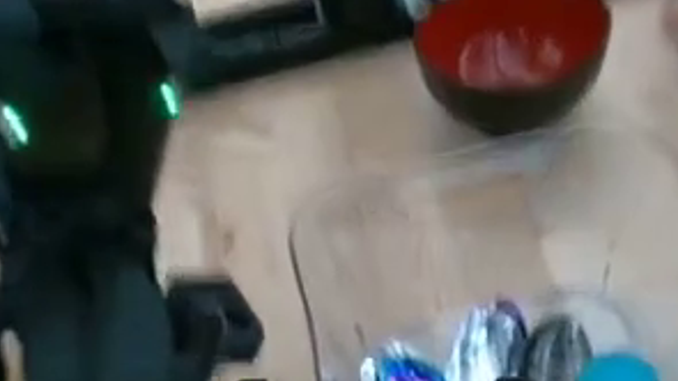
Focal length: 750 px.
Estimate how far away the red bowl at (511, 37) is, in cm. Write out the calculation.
Physical size ≈ 10.9 cm
Opposite edges: (424, 75), (609, 29)
Size in pixels = √((609 - 424)² + (75 - 29)²) = 191 px
Depth = focal length × physical size / size in pixels = 750 × 10.9 / 191 = 42.8 cm
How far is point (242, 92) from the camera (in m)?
0.563
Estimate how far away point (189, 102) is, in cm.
57.2
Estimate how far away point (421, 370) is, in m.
0.367
